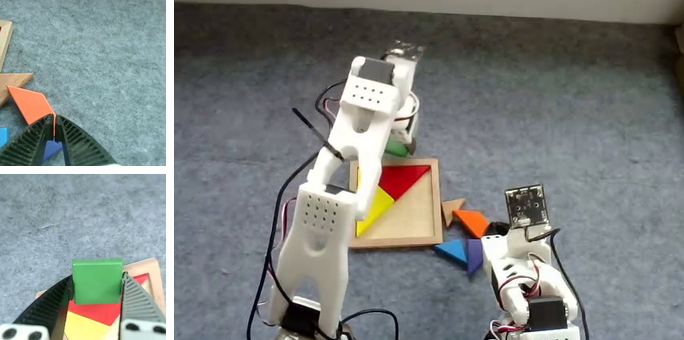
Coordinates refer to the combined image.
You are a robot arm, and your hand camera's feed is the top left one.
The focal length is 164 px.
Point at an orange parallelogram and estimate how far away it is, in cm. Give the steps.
Pixel: (31, 103)
Edges: (22, 114), (47, 100)
Size in pixels = sqrt((47 - 22)**2 + (114 - 100)**2) = 29 px
Physical size ~ 2.5 cm
Depth = focal length * physical size / size in pixels = 164 * 2.5 / 29 = 14.1 cm
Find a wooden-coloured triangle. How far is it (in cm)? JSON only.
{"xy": [4, 80], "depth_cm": 16.0}
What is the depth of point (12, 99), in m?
0.163
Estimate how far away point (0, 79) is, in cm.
16.0
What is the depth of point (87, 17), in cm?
20.7
